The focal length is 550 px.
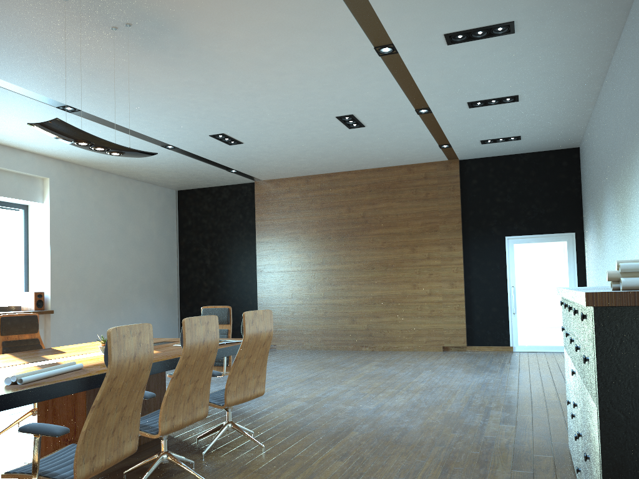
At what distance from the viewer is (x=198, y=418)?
3.81 metres

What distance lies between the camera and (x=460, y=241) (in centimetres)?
1063

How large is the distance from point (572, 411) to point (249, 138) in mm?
6603

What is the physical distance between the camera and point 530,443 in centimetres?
439

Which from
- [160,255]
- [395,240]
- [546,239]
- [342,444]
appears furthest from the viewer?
[160,255]

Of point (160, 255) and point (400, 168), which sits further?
point (160, 255)

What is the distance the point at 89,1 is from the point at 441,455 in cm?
460

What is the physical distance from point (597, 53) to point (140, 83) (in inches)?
200

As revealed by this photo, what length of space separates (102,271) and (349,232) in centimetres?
494

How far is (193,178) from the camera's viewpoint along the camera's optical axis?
11793 mm

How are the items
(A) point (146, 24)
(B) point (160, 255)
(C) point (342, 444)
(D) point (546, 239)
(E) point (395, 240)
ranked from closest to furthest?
(C) point (342, 444), (A) point (146, 24), (D) point (546, 239), (E) point (395, 240), (B) point (160, 255)

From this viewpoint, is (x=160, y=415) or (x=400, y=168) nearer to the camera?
(x=160, y=415)

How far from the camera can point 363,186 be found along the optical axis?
11.4 metres

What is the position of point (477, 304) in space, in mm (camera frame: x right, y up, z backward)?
(3030, -760, -10588)

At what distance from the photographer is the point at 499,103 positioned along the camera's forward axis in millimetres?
7450

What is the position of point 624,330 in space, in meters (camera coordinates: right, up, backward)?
(1.16, -0.25, -2.10)

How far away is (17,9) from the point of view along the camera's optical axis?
15.3ft

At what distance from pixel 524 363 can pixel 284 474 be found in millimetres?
6084

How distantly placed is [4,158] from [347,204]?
622 centimetres

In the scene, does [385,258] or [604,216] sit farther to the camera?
[385,258]

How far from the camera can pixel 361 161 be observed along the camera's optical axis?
10636 millimetres

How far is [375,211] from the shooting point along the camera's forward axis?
11256 millimetres

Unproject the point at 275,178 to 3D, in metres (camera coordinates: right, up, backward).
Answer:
(-0.96, 1.88, -12.05)
